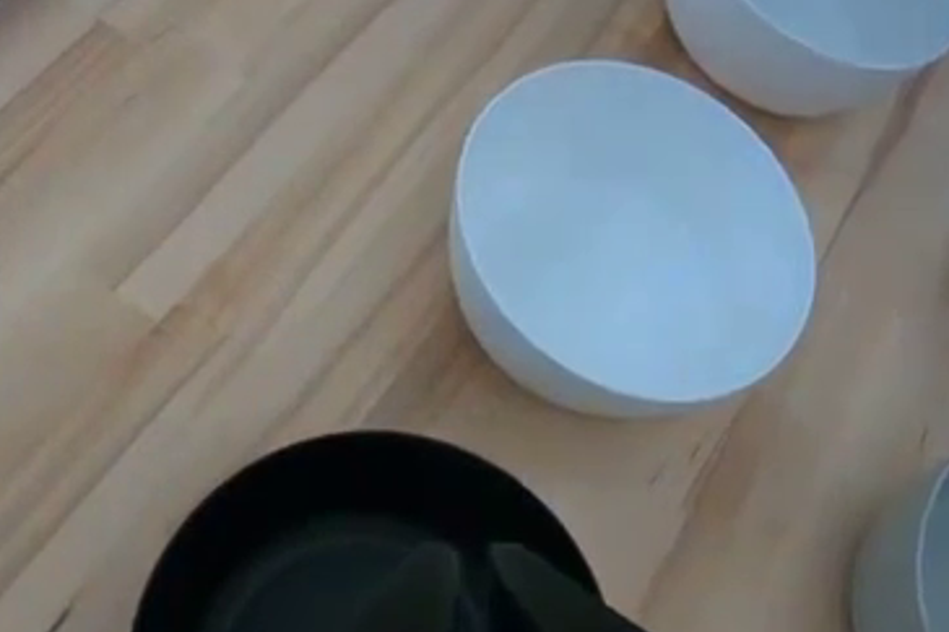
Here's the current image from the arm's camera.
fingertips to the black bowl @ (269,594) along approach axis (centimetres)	18.3
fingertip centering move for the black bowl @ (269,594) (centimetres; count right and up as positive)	(-6.2, -10.6)
